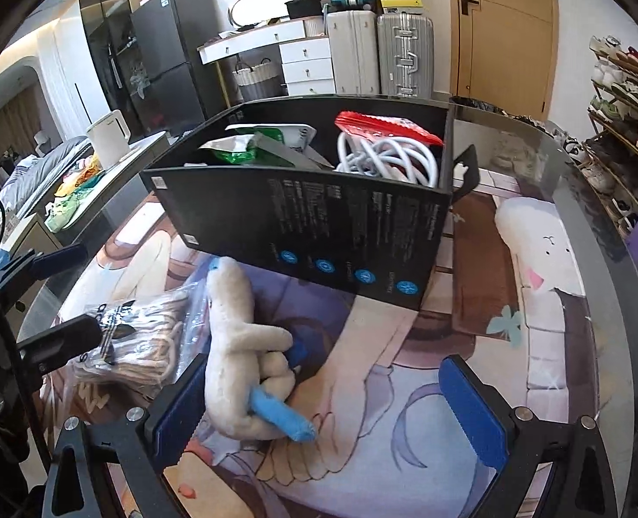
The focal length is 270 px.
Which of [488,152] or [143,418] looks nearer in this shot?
[143,418]

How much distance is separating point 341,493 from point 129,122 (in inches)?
130.74

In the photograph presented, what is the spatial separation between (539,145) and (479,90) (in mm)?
1999

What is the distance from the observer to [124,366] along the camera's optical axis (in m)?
0.108

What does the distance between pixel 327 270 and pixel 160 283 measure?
13.0cm

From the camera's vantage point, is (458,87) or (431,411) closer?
(431,411)

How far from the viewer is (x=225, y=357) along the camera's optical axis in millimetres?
92

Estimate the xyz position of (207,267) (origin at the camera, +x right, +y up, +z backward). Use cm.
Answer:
(-7.9, -0.5, -17.8)

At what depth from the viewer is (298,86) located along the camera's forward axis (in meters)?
1.635

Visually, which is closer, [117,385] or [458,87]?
[117,385]

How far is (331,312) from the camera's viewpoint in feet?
0.463

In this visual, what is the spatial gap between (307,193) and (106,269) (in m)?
0.229

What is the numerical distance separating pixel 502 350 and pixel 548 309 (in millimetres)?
50

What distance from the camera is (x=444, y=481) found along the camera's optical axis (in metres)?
0.074

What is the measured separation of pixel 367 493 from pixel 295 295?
11.1cm

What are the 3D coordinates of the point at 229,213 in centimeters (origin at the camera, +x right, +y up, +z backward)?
(-4.8, 2.5, -13.8)

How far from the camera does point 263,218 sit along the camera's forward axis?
13.0cm

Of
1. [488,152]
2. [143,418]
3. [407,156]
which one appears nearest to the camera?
[143,418]

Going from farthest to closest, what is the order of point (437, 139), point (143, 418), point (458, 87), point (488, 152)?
point (458, 87), point (488, 152), point (437, 139), point (143, 418)

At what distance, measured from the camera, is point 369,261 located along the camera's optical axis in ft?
0.399

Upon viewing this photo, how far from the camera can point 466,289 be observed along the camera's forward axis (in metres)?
0.138

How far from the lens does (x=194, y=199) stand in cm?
14.2

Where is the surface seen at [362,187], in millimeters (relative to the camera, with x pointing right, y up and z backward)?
(15, 26, -94)
